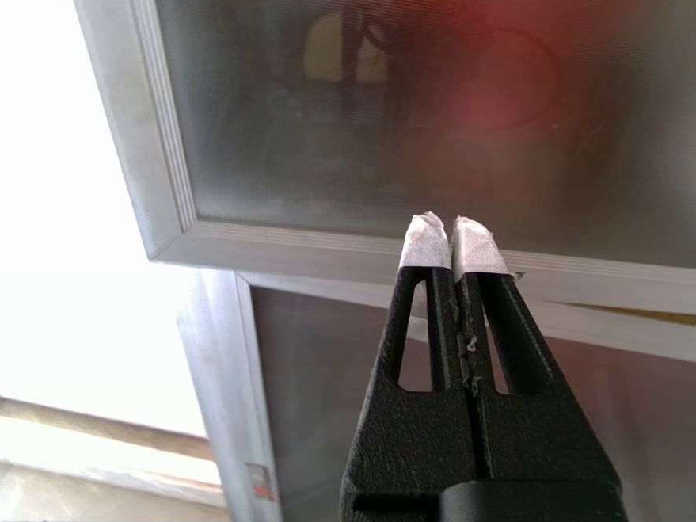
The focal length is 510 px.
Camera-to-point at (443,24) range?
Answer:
The depth is 25.2 centimetres.
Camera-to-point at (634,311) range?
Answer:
The depth is 31.6 centimetres.
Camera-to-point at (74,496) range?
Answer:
The depth is 113.0 centimetres.
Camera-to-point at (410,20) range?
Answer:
The depth is 25.4 centimetres.
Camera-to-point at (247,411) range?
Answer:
The depth is 49.2 centimetres.
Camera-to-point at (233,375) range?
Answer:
The depth is 46.0 centimetres.
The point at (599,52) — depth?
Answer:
24.3 centimetres, roughly.
